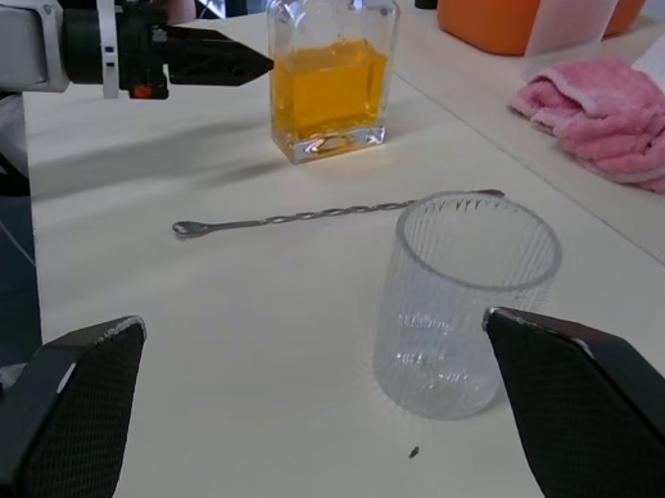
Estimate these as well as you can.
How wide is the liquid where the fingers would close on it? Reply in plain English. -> I'd estimate 0.091 meters.
